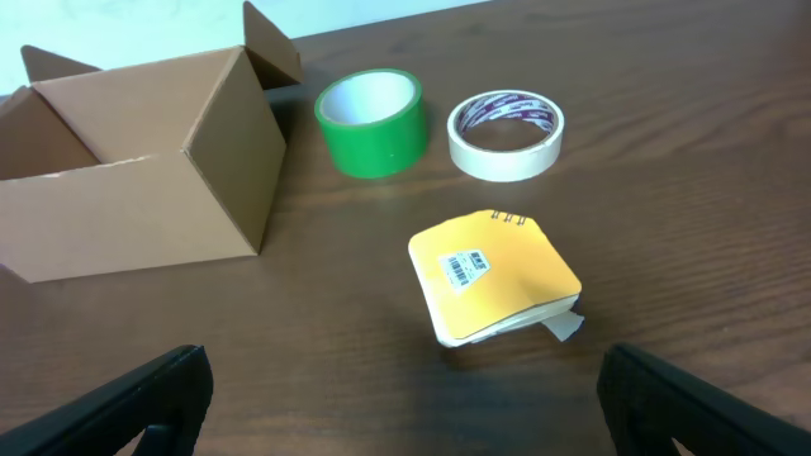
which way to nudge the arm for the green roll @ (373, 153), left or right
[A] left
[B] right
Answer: A
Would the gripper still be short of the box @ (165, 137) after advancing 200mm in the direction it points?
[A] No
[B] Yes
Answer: B
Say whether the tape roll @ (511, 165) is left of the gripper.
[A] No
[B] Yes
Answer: A
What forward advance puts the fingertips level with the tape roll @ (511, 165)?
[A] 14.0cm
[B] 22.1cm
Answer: B
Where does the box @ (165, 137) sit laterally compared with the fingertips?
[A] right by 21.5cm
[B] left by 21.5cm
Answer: B
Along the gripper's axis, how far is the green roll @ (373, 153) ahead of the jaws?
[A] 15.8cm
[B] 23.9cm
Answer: B
